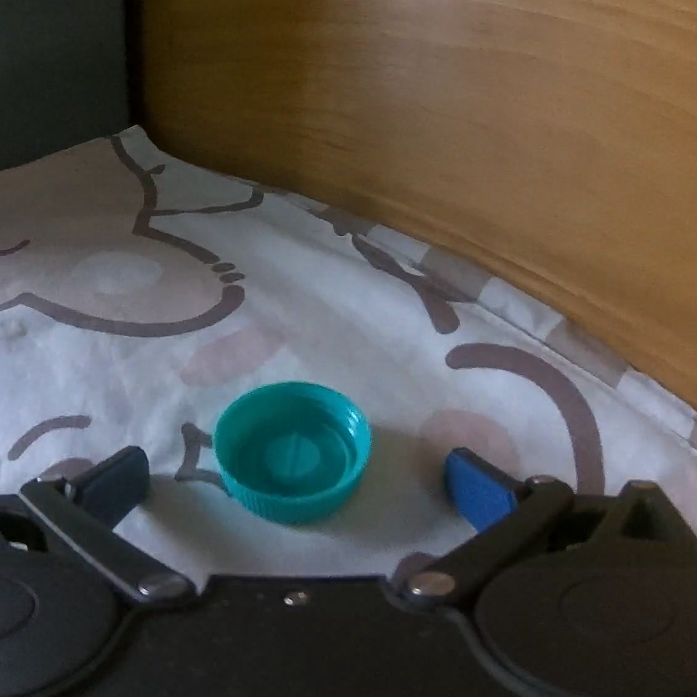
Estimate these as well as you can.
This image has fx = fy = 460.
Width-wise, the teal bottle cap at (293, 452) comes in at 4.9 centimeters.
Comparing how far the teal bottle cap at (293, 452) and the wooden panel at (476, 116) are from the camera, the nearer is the teal bottle cap.
